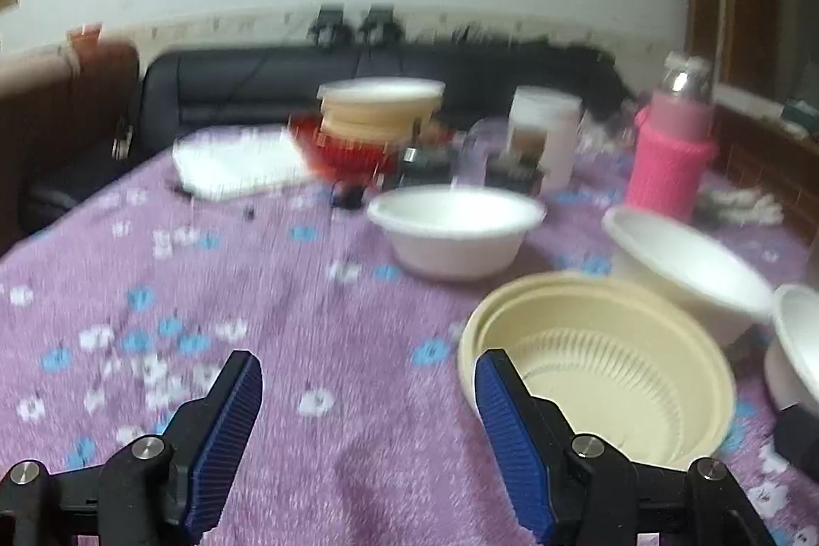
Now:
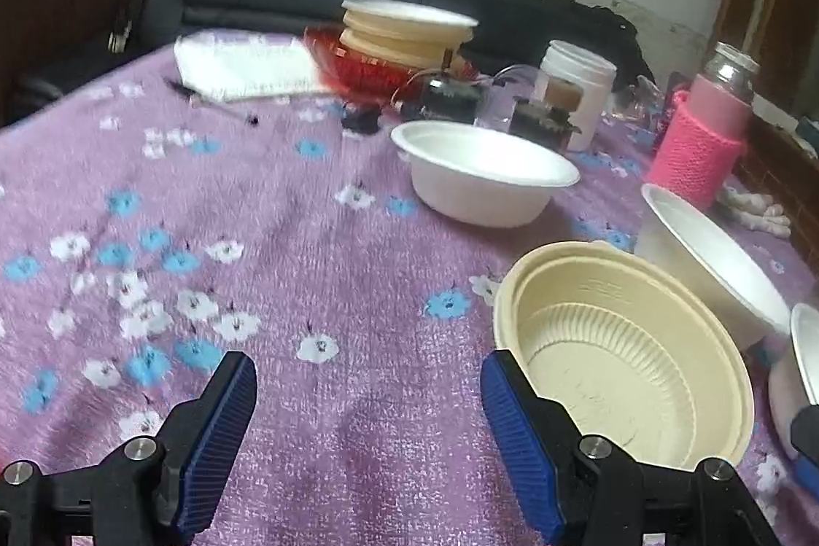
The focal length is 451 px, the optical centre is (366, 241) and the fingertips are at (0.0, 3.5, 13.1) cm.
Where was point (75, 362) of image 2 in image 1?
[108, 430]
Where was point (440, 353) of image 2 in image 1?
[425, 394]
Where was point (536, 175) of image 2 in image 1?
[504, 222]
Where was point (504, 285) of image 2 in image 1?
[469, 324]
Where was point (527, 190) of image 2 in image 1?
[497, 238]
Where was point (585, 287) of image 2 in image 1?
[561, 316]
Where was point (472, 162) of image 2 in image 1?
[444, 220]
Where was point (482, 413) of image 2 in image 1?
[465, 440]
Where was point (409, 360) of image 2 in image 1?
[398, 404]
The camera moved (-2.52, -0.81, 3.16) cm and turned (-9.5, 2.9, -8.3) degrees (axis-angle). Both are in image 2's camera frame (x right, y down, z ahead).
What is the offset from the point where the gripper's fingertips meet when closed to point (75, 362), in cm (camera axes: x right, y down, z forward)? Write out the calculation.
Same point in image 1: (108, 430)
Lens distortion: too large to triangulate
Depth: about 16.3 cm
Right of the camera: about -12.8 cm
Down from the camera: about 5.3 cm
From the fingertips = (right, down, depth) - fingertips = (-12.8, 5.3, 16.3) - (0.0, 3.5, 13.1) = (-12.8, 1.8, 3.2) cm
Between the fingers? no
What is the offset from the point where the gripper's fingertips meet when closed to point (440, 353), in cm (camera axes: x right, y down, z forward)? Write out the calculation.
Same point in image 1: (425, 394)
Lens distortion: small
With the camera's turn undone = (425, 394) rotated by (9.5, -2.9, 8.3) degrees = (384, 319)
Shift in x = 384 - 440 = -56 px
Pixels from centre = 384 - 366 = 18 px
Depth = (focal length * move right - pixels from centre * move ahead) / shift = (451 * (-2.52) - 18 * 3.16) / (-56) = (-1136.52 - 56.88) / (-56) = -1193.4 / (-56) = 21.3 cm
Right of the camera: about 3.6 cm
Down from the camera: about 5.5 cm
From the fingertips = (right, down, depth) - fingertips = (3.6, 5.5, 21.3) - (0.0, 3.5, 13.1) = (3.6, 2.0, 8.2) cm
Between the fingers? no
